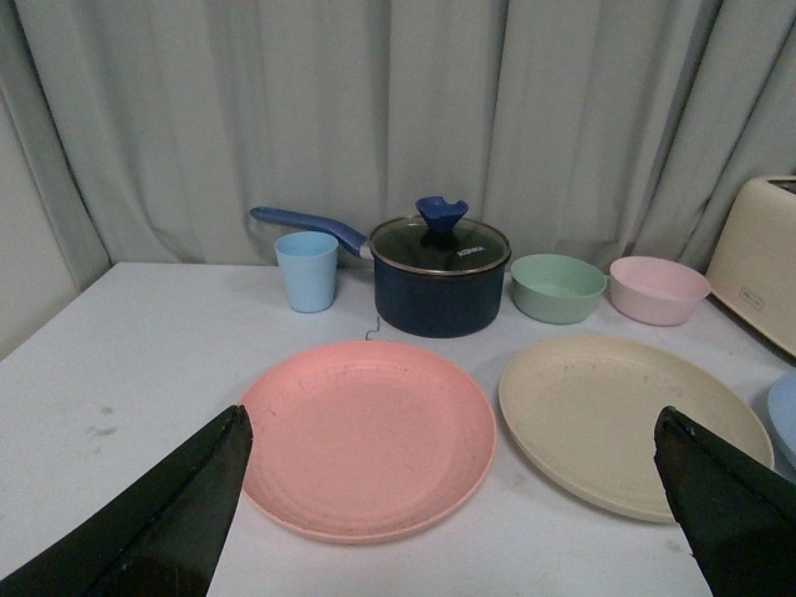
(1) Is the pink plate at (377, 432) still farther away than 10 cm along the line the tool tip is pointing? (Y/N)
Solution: Y
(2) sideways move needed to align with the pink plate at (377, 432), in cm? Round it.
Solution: 3 cm left
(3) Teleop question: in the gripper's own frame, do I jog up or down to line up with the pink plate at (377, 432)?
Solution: down
